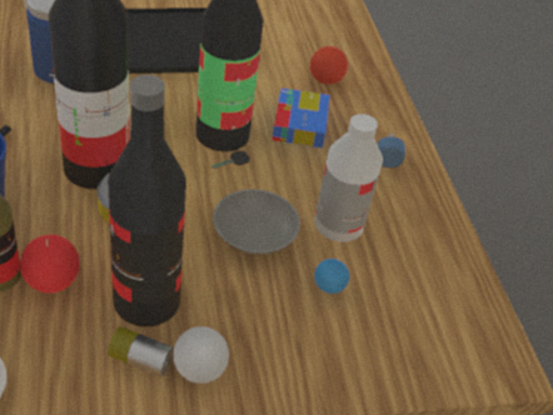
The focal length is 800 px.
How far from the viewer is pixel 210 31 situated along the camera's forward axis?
96.1 cm

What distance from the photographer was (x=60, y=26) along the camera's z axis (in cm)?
84.4

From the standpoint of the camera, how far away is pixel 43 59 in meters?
1.113

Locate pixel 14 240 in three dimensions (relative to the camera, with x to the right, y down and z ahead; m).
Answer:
(-0.285, 0.036, 0.850)

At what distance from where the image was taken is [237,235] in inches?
38.39

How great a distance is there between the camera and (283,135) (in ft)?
3.623

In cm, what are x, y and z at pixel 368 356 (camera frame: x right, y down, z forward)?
(9.8, 16.1, 88.0)

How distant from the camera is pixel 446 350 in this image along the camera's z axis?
0.899m

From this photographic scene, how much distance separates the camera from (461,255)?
1002mm

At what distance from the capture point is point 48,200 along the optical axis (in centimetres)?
98.4

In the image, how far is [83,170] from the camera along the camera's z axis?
3.228 feet
